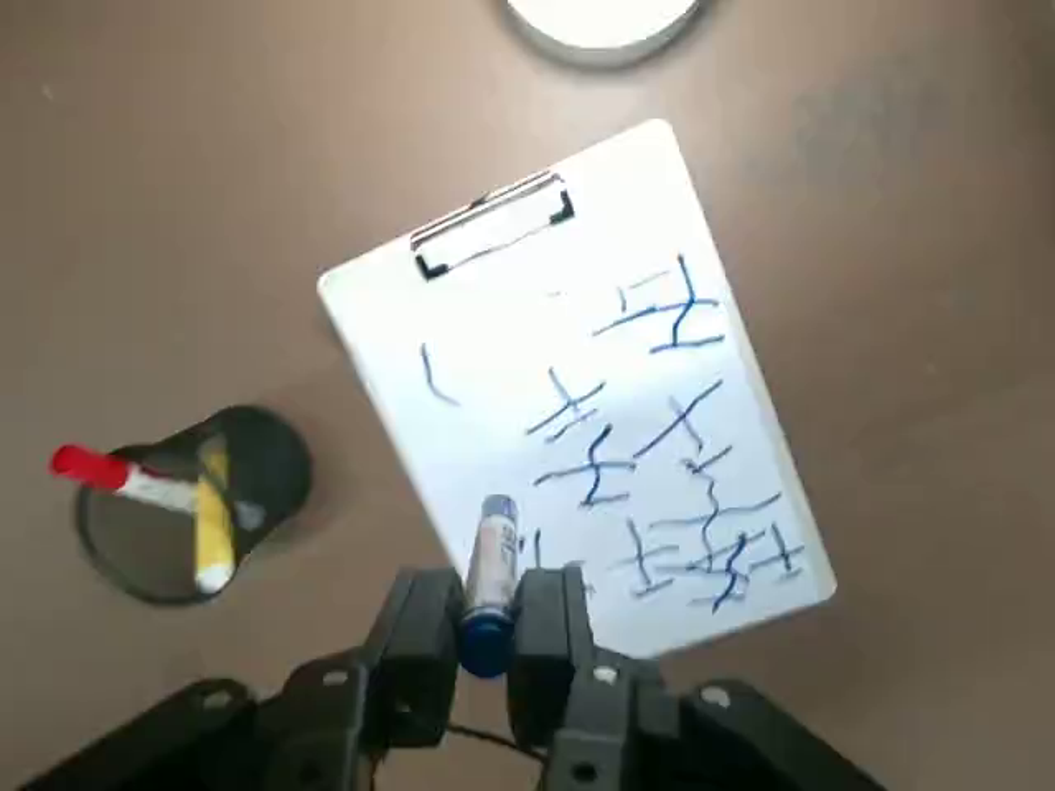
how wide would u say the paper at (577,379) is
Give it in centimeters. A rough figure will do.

22 centimeters, roughly.

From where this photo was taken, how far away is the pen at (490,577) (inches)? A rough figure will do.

The depth is 6 inches.

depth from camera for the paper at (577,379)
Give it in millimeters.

I'd estimate 380 millimeters.

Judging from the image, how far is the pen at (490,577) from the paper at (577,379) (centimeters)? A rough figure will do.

~24 centimeters

